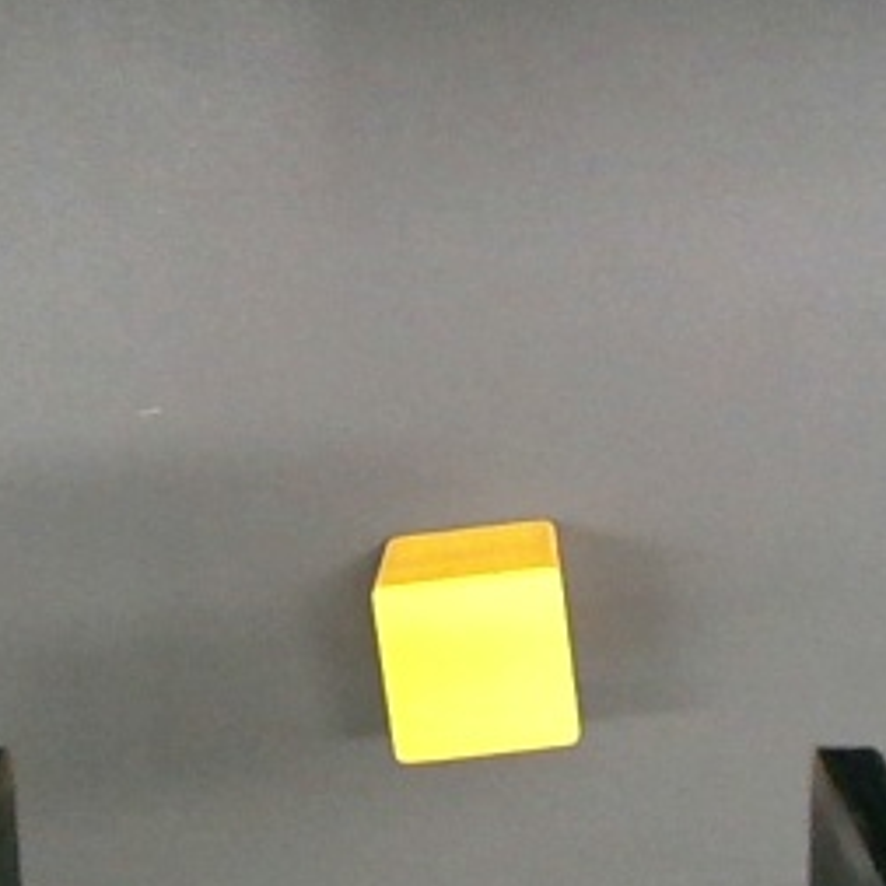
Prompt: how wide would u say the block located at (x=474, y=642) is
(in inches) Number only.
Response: 2.0

